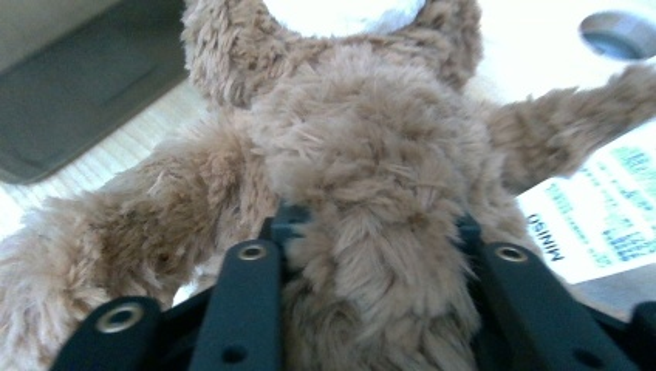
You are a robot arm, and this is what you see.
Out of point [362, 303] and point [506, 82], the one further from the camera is point [506, 82].
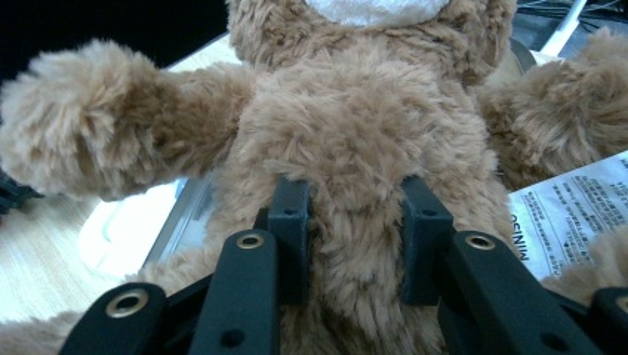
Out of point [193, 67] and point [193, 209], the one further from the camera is point [193, 67].
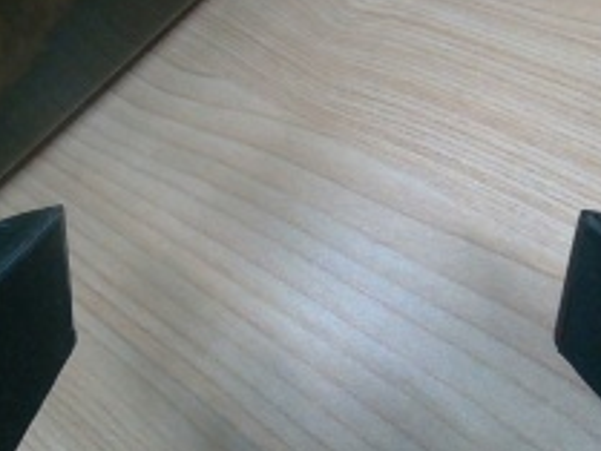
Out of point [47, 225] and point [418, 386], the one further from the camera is point [418, 386].
